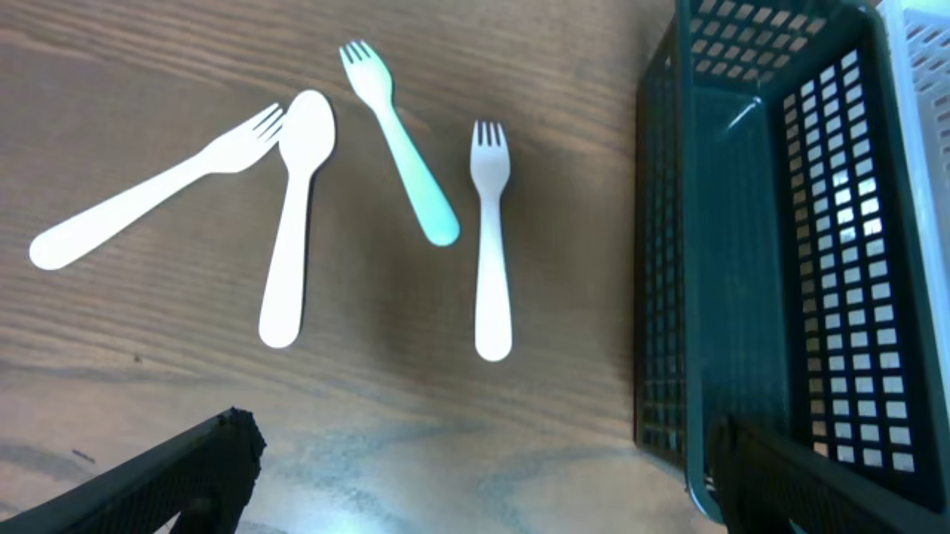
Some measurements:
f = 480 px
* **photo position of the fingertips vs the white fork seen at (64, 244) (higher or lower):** lower
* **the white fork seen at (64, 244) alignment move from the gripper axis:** 24.0 centimetres to the left; 3.7 centimetres down
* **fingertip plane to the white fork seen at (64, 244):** 18.2 centimetres
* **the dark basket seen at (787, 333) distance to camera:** 31.2 centimetres
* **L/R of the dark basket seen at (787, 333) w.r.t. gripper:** right
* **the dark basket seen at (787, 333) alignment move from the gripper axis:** 20.2 centimetres to the right; 10.4 centimetres down
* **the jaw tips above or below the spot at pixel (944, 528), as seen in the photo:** above
